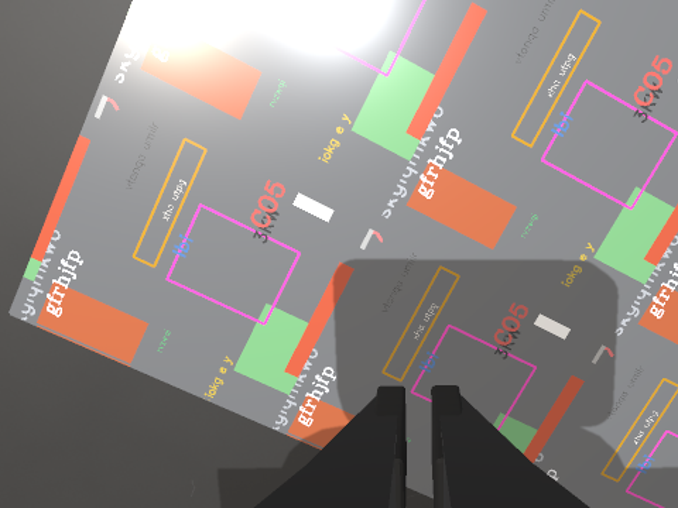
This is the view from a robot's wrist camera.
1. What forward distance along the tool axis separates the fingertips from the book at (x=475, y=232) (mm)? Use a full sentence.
To be level with the book at (x=475, y=232), the gripper must still advance 46 millimetres.
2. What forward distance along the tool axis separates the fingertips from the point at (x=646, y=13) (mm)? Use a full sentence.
To be level with the point at (x=646, y=13), the gripper must still advance 50 millimetres.
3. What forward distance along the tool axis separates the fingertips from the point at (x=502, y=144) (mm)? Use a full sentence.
To be level with the point at (x=502, y=144), the gripper must still advance 47 millimetres.
